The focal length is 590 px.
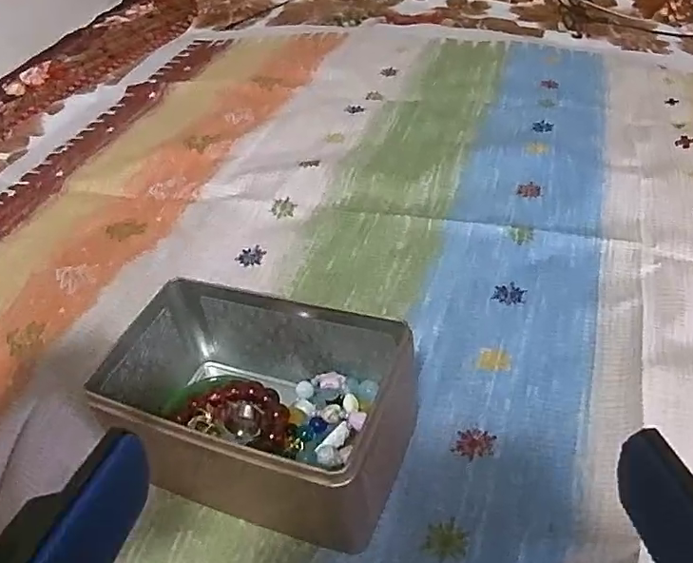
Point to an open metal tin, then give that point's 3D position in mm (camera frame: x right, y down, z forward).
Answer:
(388,383), at (18, 44, 249)

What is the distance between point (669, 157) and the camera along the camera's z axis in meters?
0.462

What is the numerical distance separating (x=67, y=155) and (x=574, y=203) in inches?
21.43

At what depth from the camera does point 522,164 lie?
0.477m

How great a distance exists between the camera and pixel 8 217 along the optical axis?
0.531 meters

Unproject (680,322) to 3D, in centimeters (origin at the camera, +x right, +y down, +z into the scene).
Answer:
(21.3, 2.7, 33.1)

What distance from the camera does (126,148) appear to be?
0.602m

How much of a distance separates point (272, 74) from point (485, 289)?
17.86 inches

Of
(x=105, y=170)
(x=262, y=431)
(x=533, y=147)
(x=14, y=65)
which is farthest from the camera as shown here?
(x=14, y=65)

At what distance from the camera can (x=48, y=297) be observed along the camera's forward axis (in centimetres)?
42.0

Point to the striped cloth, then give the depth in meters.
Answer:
(673, 279), 0.359 meters

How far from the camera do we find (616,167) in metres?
0.457

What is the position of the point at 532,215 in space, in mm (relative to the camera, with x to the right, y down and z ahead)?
(141, -50, 427)

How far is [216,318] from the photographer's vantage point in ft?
1.074

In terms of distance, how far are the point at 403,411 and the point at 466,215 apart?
20.7 centimetres

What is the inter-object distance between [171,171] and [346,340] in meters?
0.330

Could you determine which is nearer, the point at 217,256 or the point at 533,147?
the point at 217,256

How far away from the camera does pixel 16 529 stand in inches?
2.98

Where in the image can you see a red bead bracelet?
(245, 402)

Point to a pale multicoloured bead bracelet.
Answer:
(336, 407)

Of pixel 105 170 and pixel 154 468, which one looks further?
pixel 105 170
